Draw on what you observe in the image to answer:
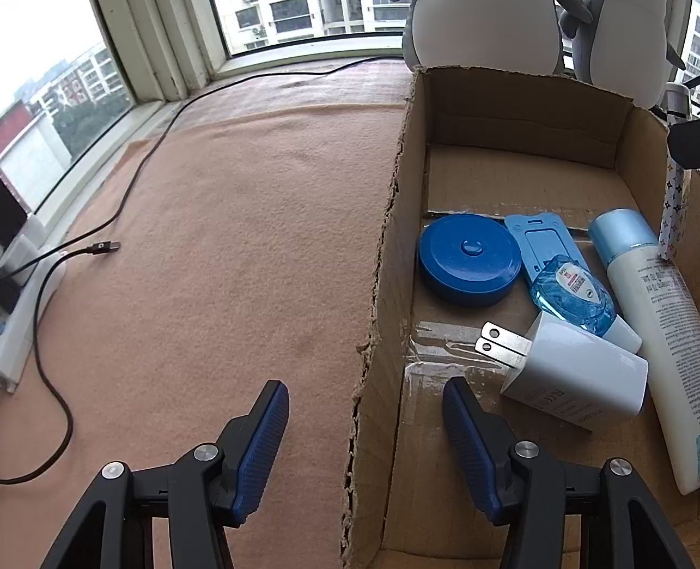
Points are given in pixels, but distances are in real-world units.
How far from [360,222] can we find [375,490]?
0.462 feet

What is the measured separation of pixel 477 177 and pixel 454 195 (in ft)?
0.078

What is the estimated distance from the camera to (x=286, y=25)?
46.4cm

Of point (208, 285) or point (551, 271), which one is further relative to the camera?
point (208, 285)

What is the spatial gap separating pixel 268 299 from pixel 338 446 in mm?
80

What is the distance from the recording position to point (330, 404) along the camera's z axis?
0.130 metres

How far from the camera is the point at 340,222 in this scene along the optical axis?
191 millimetres

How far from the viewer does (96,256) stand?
20.3 cm

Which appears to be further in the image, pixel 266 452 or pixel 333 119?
pixel 333 119

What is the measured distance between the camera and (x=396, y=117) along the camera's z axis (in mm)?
262

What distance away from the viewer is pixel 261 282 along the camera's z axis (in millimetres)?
170

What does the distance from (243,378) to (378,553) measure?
9.4 centimetres

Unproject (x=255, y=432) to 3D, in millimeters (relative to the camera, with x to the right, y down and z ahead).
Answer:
(-27, 42, 85)

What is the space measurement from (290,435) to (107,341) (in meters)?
0.130

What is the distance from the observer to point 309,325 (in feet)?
0.502

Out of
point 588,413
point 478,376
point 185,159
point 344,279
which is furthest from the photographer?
point 185,159

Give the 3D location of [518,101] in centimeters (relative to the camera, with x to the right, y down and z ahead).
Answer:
(10.5, -11.8, 16.7)

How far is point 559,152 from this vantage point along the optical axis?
18.6 cm

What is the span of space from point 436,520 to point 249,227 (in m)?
0.183

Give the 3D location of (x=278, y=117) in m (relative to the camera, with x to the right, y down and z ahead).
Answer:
(-0.070, -0.160, 0.284)

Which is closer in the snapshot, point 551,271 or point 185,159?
point 551,271

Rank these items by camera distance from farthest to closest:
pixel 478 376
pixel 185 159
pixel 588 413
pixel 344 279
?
pixel 185 159
pixel 344 279
pixel 478 376
pixel 588 413

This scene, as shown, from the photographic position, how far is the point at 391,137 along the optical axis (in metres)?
0.242
